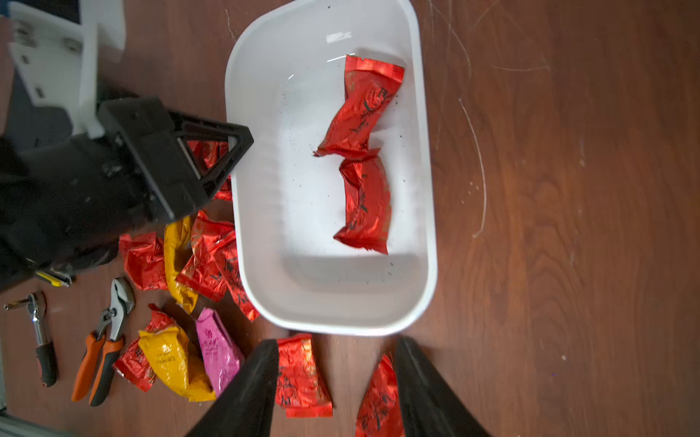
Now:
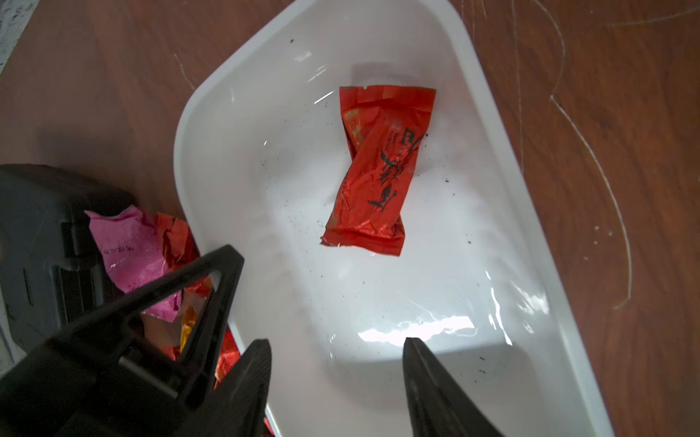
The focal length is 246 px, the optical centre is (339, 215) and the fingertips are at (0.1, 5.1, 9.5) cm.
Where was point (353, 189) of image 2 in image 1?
[341, 120]
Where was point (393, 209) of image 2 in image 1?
[364, 133]
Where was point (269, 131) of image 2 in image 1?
[295, 70]
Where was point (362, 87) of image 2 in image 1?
[360, 58]
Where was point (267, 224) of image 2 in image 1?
[274, 136]
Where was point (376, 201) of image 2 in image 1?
[354, 128]
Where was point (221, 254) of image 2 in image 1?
[241, 128]
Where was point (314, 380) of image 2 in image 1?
[272, 263]
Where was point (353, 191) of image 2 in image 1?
[341, 121]
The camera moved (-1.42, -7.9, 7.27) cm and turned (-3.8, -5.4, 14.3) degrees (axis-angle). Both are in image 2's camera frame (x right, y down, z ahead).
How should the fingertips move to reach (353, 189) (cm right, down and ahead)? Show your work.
Same point in image 1: (341, 120)
Lens distortion: small, but non-square pixels can throw off triangulation
Depth ≈ 13.9 cm
Right of the camera = (x - centre x) × depth / focal length = (353 - 339) × 13.9 / 246 = 0.8 cm
Down from the camera = (y - centre y) × depth / focal length = (189 - 215) × 13.9 / 246 = -1.5 cm
Offset = (right, down, depth) - fingertips = (0.8, -1.5, 13.9) - (0.1, 5.1, 9.5) = (0.7, -6.6, 4.4) cm
Between the fingers? no
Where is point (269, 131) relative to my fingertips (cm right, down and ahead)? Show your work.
Same point in image 1: (295, 70)
Lens distortion: small, but non-square pixels can throw off triangulation
Depth ≈ 18.9 cm
Right of the camera ≈ -5.3 cm
Down from the camera ≈ -6.0 cm
Offset = (right, down, depth) - fingertips = (-5.3, -6.0, 18.9) - (0.1, 5.1, 9.5) = (-5.4, -11.1, 9.4) cm
Between the fingers? no
